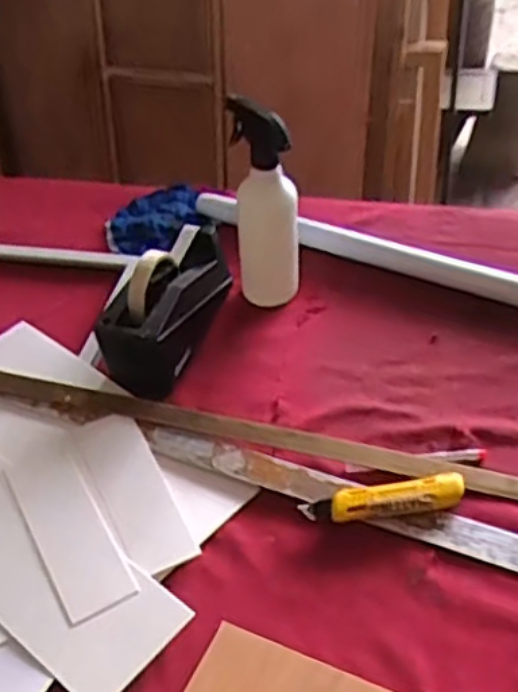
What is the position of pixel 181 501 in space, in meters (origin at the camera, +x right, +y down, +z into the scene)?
(-0.076, 0.153, 0.779)

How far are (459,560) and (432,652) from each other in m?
0.095

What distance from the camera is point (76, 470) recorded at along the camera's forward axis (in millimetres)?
807

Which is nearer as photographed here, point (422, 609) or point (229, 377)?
point (422, 609)

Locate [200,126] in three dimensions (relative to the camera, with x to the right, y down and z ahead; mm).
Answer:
(-128, -481, 1828)

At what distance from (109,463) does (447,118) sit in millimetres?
1690

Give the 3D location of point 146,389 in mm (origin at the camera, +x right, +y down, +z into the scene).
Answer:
(-126, 49, 902)

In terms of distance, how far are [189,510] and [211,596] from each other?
0.097m

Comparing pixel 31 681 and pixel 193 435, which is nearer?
pixel 31 681

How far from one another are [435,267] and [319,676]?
0.533m

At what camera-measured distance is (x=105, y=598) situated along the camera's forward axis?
2.292ft

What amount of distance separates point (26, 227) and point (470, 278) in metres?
0.634

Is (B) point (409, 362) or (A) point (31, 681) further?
(B) point (409, 362)

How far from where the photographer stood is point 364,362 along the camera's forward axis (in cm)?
89.7

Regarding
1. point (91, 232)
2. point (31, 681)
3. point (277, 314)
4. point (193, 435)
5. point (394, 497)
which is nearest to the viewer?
point (31, 681)

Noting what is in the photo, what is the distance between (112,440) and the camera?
831 mm

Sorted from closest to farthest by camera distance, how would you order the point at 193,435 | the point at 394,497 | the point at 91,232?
the point at 394,497 → the point at 193,435 → the point at 91,232

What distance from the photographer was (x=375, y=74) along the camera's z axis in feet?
5.734

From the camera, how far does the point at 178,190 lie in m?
1.183

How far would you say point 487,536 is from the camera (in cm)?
71.8

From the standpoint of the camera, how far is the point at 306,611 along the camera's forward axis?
26.77 inches

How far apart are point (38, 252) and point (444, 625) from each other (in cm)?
71.9

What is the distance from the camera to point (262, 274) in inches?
38.58
